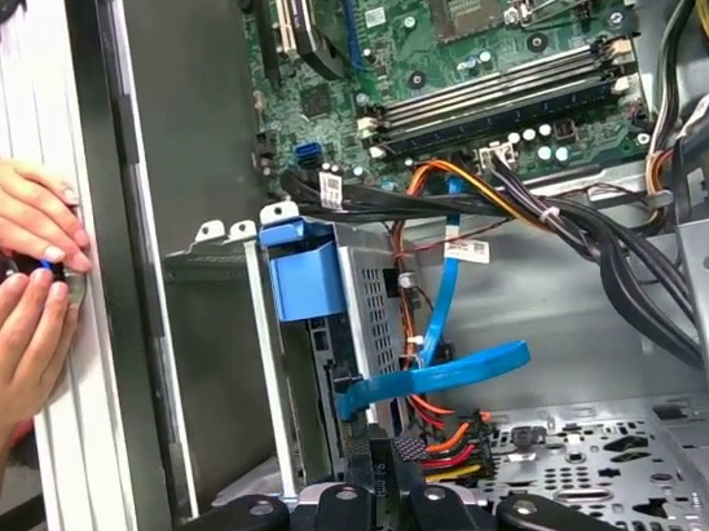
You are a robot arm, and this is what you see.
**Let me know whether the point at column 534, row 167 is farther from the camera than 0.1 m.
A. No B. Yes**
B

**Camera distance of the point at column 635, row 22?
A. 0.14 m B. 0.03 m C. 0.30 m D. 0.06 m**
C

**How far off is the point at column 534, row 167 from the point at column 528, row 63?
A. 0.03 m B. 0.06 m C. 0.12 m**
B

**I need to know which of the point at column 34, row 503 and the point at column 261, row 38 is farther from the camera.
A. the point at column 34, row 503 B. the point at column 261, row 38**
A

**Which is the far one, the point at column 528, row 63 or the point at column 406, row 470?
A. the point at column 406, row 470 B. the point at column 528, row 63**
B

